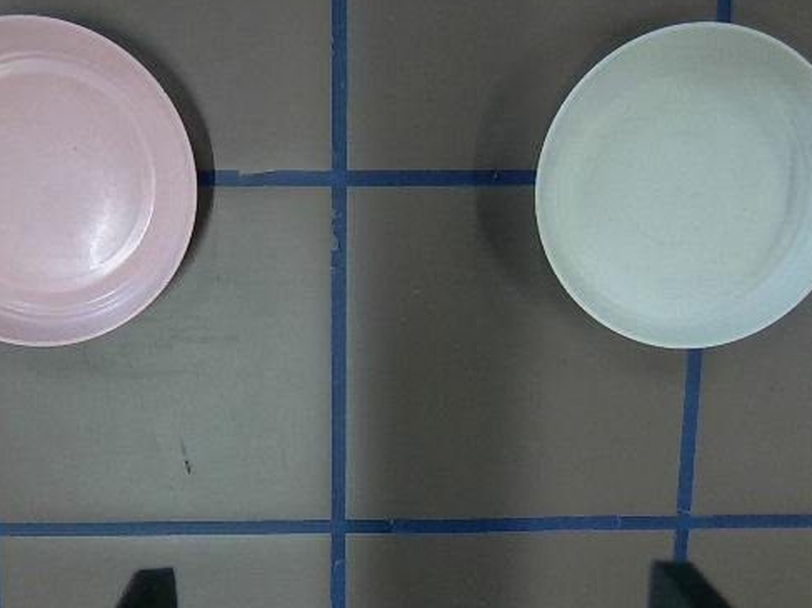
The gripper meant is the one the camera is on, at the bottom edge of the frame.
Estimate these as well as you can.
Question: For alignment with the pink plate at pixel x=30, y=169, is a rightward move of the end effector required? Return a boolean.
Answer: false

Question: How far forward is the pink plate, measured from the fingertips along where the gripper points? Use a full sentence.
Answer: The remaining forward travel before the fingers are even with the pink plate is 34.4 cm.

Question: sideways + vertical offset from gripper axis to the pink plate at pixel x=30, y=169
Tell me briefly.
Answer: Move the gripper 21.7 cm left and 10.5 cm up.

